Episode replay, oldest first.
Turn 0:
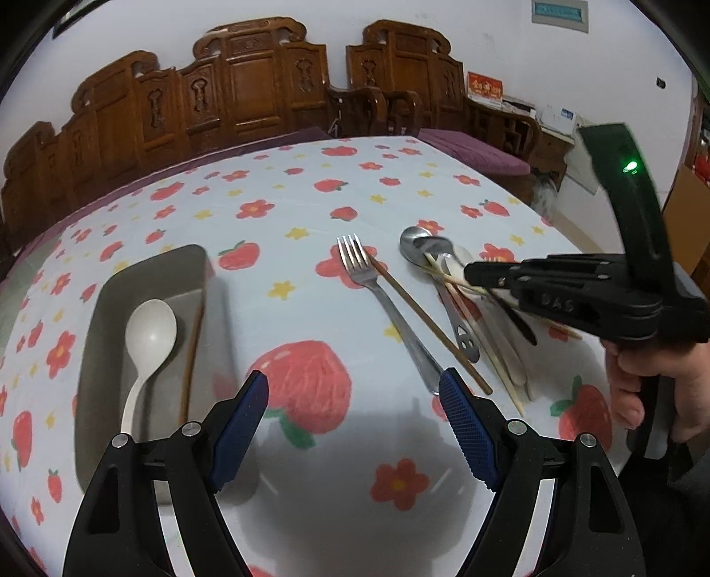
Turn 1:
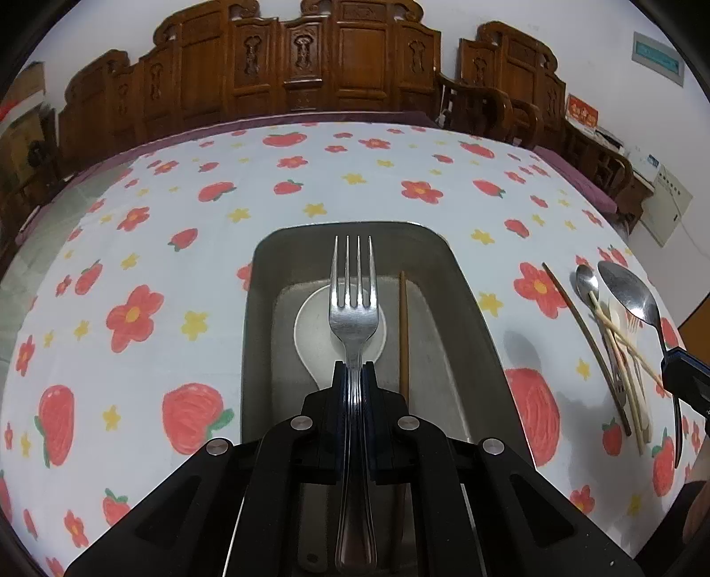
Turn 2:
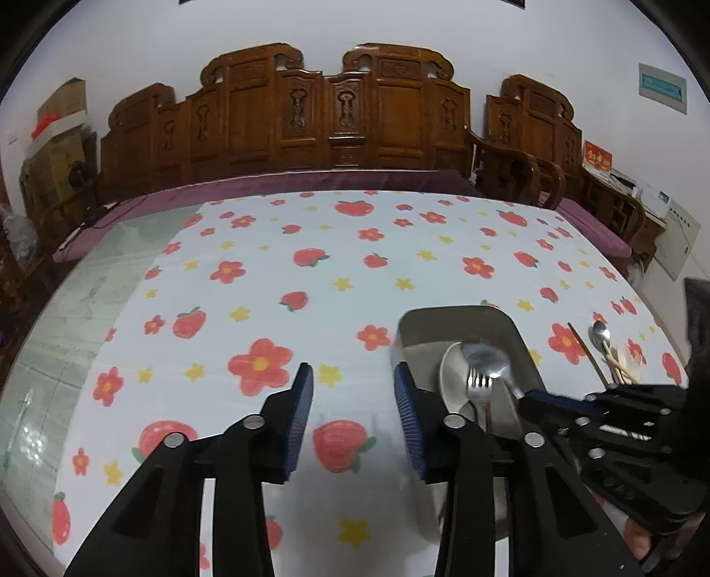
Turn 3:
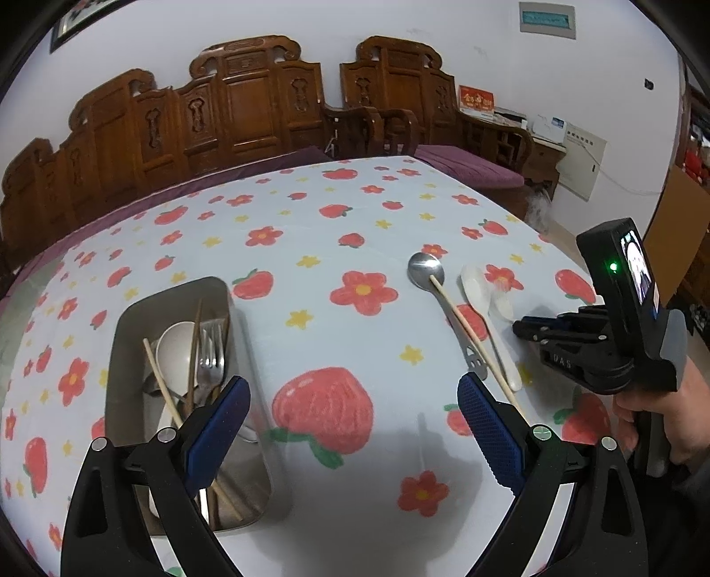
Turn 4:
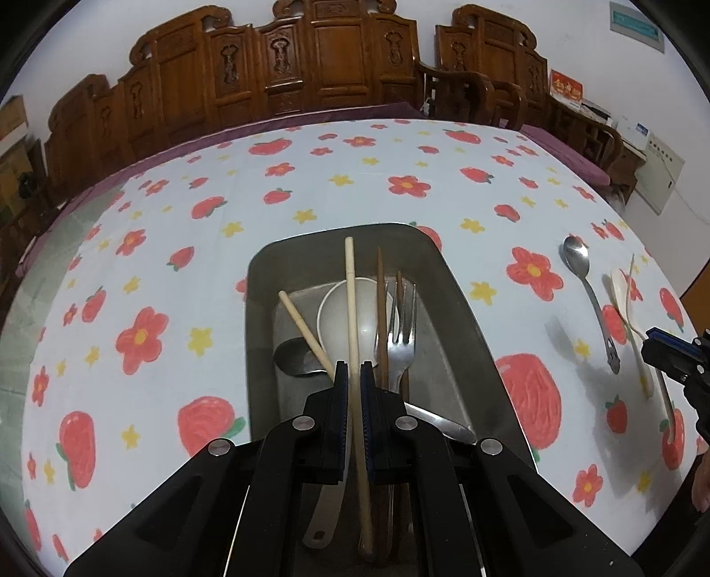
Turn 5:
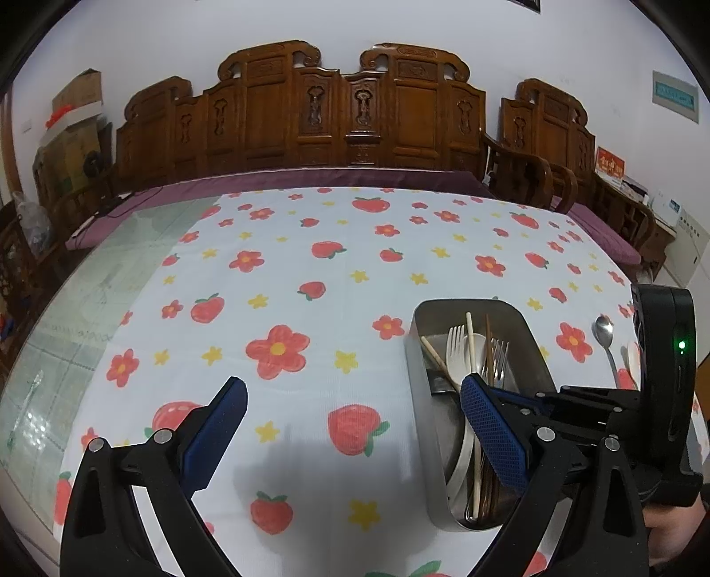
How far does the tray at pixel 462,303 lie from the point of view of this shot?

26.1 cm.

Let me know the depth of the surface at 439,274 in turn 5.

37.9 cm.

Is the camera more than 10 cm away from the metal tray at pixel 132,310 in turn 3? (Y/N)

Y.

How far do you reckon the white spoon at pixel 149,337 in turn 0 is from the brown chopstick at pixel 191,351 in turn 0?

4.2 cm.

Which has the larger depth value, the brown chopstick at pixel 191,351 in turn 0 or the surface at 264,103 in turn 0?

The surface at 264,103 in turn 0.

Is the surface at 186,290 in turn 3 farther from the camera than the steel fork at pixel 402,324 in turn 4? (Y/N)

Y.

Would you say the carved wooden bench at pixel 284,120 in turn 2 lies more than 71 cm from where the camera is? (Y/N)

Y.

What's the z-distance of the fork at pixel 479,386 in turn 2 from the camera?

23.3 cm.

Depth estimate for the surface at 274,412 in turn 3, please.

19.5 cm.

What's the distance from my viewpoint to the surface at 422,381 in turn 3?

21.6 cm.

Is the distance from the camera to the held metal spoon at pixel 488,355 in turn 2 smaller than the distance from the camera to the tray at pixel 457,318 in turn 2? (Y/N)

Y.

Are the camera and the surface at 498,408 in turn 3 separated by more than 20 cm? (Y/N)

N.

